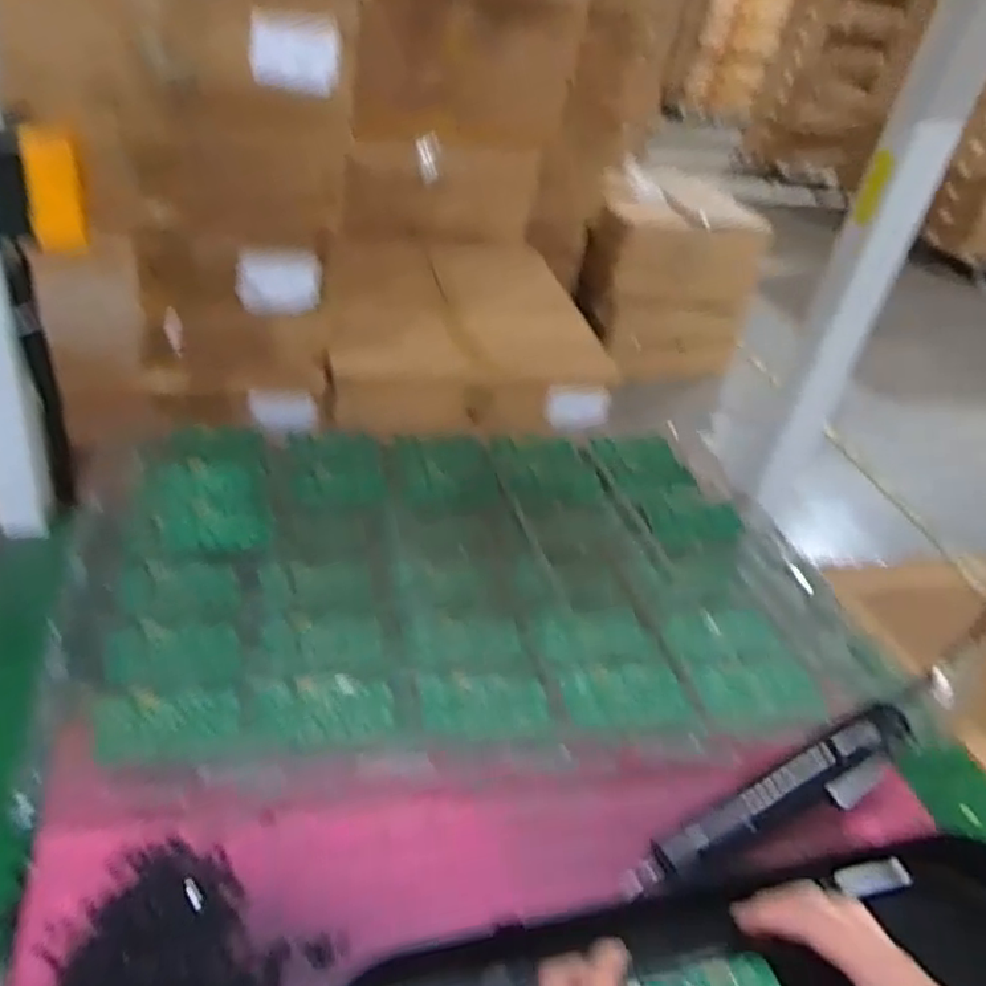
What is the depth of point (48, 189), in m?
0.579
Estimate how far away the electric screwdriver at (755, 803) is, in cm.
55.3
